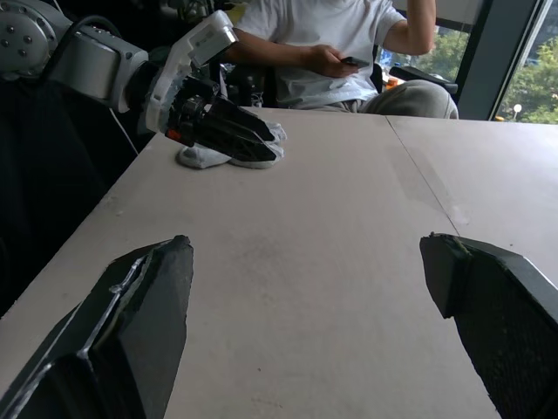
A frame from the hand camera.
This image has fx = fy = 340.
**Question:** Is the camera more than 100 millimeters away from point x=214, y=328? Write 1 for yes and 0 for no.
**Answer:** 1

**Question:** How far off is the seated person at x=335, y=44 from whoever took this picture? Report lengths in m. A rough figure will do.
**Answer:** 0.96 meters

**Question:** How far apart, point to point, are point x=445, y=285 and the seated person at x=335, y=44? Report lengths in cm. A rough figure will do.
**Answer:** 101 centimeters

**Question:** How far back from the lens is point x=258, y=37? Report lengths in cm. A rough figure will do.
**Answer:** 93 centimeters

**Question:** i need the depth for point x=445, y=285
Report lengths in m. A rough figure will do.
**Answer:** 0.09 meters

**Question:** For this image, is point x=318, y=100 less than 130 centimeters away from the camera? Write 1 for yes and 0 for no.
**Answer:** 1

